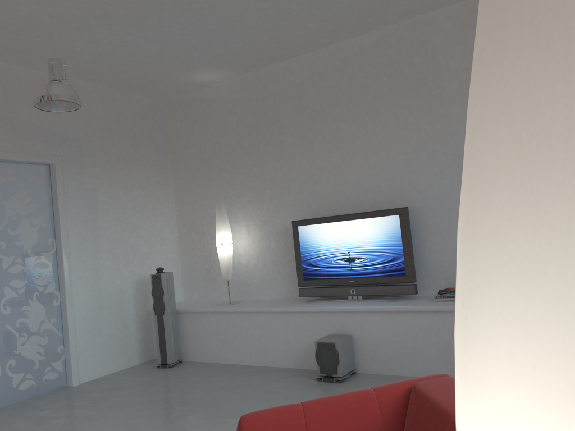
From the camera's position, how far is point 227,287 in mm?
6530

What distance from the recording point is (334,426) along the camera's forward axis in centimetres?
199

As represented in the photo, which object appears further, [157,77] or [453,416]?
[157,77]

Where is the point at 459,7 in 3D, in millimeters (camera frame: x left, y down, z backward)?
(-1681, -2038, -4864)

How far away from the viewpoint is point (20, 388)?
16.6 ft

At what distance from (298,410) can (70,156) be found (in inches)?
187

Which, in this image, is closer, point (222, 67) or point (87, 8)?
point (87, 8)

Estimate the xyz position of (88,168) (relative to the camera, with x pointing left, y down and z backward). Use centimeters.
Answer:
(236, -56, -592)

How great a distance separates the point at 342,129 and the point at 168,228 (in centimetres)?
284

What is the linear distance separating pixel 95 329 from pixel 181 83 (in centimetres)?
321

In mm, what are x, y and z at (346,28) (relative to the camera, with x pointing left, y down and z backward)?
(-616, -1959, -5224)

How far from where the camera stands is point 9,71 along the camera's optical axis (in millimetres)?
5249

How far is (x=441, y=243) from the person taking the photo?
5002 millimetres

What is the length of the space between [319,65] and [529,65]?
18.7 ft

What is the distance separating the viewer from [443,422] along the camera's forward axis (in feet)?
5.60

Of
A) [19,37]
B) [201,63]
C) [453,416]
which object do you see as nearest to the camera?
[453,416]

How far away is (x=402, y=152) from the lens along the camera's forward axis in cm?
521

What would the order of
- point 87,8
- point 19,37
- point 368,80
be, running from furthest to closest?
point 368,80 > point 19,37 > point 87,8

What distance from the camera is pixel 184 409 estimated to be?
428 centimetres

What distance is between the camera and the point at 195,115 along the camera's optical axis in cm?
679

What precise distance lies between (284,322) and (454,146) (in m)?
2.52

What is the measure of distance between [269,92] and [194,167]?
1.54m

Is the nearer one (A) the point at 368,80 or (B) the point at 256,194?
(A) the point at 368,80
